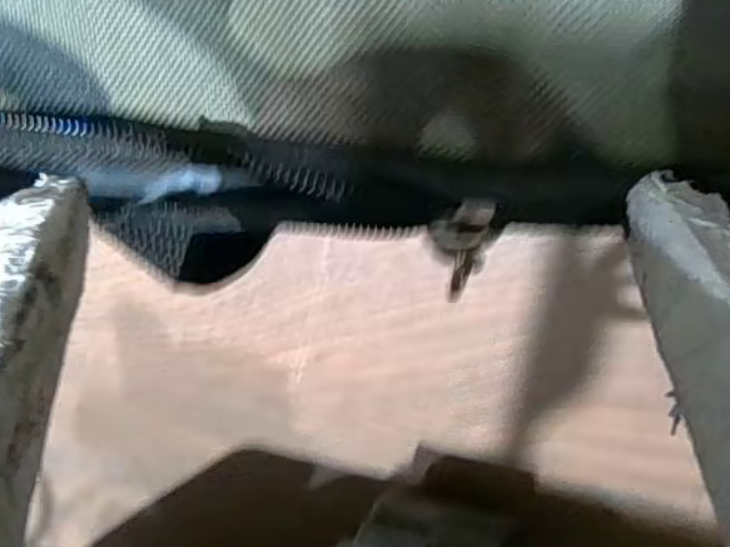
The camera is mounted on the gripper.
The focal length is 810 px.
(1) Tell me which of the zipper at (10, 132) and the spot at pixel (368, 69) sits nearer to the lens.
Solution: The spot at pixel (368, 69).
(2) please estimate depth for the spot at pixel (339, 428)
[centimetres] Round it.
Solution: 39 centimetres.
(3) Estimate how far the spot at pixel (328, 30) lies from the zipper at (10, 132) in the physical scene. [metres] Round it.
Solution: 0.07 metres.
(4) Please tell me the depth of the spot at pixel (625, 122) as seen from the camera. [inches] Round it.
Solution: 5 inches.
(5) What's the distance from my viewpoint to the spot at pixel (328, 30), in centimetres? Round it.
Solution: 13 centimetres.
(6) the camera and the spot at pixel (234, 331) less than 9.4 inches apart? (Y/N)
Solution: N.
